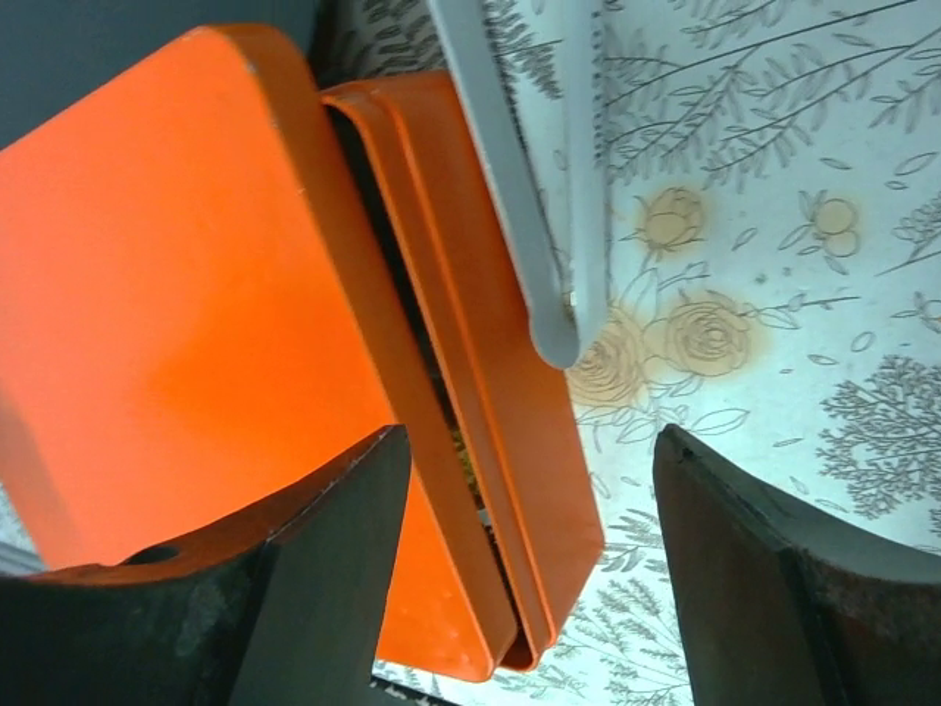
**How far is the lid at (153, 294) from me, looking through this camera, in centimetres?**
19.6 cm

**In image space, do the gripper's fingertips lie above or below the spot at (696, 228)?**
below

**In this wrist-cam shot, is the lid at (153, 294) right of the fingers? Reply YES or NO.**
NO

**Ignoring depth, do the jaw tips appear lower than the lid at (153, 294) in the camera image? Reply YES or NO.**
YES

